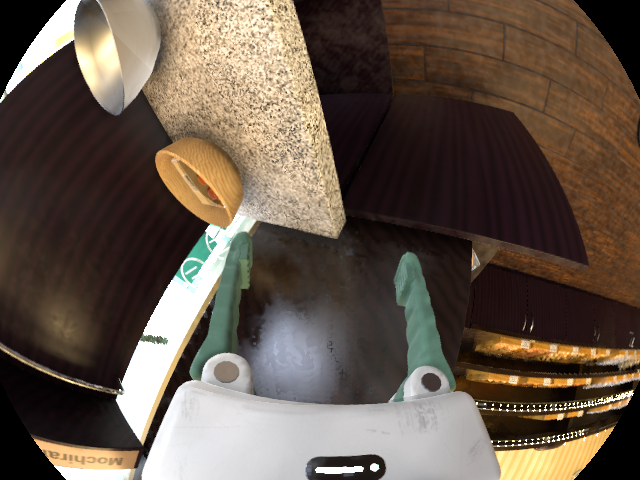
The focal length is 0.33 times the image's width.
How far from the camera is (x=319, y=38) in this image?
0.60 metres

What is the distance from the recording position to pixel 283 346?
0.941 ft

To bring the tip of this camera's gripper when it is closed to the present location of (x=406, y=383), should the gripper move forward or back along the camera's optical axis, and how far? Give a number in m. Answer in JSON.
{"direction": "back", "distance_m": 0.111}

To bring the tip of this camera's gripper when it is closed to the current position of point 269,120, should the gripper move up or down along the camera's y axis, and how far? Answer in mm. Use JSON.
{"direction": "up", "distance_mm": 152}

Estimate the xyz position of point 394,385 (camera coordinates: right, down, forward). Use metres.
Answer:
(0.099, 0.193, 0.221)

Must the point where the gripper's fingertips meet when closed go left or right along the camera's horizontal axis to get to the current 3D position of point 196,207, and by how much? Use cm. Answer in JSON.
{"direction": "left", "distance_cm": 25.2}

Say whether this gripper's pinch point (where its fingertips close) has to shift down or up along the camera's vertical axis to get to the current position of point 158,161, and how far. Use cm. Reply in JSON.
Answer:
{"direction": "up", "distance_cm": 14.5}

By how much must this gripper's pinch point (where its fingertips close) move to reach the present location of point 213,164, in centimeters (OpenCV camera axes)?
(-14.8, -11.7, 6.9)

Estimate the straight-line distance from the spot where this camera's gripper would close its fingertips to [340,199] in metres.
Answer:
0.18

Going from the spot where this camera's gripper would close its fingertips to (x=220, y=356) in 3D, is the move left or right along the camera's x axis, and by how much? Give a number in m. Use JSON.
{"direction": "left", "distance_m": 0.042}

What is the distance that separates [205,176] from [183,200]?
0.560 ft

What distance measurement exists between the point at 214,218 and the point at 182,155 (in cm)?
16.4

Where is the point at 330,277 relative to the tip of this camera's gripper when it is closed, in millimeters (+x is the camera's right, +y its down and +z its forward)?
(12, 45, 164)

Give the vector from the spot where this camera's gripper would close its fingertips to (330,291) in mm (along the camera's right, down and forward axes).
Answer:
(11, 65, 149)

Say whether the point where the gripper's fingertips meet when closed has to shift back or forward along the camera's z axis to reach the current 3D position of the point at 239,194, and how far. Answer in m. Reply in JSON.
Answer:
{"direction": "forward", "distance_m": 0.126}

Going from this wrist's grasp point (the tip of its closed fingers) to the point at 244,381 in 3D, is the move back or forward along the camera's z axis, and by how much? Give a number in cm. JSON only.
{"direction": "back", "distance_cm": 12.0}

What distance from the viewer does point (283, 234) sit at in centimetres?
41.7

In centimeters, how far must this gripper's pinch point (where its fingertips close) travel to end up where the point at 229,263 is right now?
8.0

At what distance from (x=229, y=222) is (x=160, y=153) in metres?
0.16

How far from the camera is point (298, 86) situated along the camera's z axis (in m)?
0.17
